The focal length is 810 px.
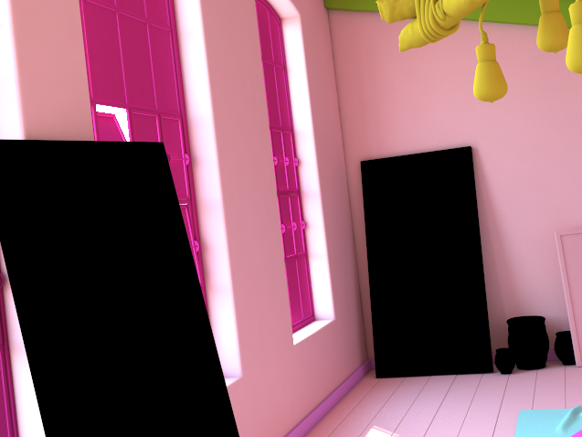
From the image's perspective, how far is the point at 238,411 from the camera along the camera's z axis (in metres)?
5.31

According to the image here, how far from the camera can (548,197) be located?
796 cm

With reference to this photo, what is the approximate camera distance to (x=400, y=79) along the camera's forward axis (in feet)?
27.5

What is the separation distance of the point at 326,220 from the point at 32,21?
14.6ft

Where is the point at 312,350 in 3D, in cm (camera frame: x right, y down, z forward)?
(18, 111, 687)

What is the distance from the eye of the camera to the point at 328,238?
769 centimetres

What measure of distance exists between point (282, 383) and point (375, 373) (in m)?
2.47

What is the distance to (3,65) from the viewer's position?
349 centimetres

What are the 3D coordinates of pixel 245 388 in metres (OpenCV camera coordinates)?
(-0.31, 1.13, 5.45)

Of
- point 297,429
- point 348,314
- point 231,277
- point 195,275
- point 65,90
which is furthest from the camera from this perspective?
point 348,314

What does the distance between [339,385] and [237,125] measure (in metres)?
2.93

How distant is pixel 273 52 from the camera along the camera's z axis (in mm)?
7394

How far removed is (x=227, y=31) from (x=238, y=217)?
4.43ft

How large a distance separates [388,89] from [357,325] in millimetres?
2466

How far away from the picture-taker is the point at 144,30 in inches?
200

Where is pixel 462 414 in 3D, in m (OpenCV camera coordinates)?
(1.37, 1.56, 6.50)

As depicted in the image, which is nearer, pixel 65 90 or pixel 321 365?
pixel 65 90

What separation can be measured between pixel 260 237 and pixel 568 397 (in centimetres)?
289

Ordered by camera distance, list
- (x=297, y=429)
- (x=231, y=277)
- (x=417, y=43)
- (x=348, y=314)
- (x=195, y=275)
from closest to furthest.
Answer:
(x=417, y=43) → (x=195, y=275) → (x=231, y=277) → (x=297, y=429) → (x=348, y=314)

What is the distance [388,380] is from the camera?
7991 millimetres

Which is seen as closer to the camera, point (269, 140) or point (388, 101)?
point (269, 140)

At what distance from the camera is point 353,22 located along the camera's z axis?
850 cm

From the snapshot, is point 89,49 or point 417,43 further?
point 89,49
